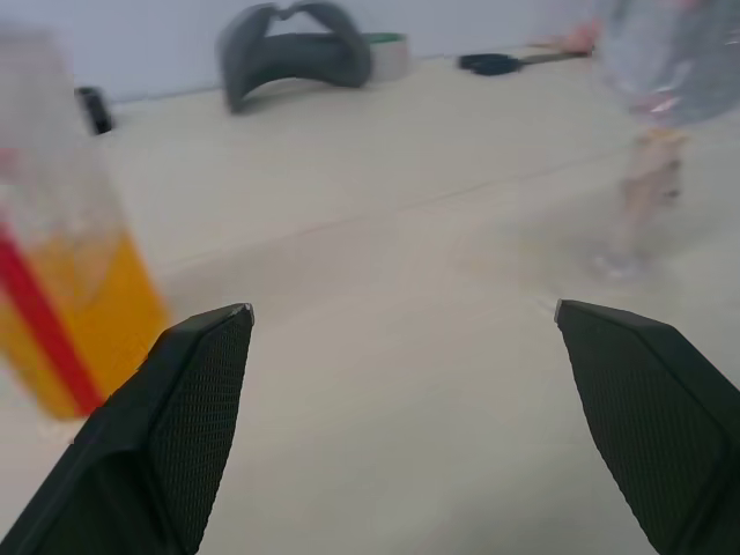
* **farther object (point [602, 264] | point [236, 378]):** point [602, 264]
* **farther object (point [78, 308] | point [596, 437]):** point [78, 308]
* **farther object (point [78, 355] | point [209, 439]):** point [78, 355]
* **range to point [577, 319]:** 9.6 centimeters
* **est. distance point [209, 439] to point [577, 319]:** 7.6 centimeters
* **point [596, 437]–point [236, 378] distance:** 7.2 centimeters
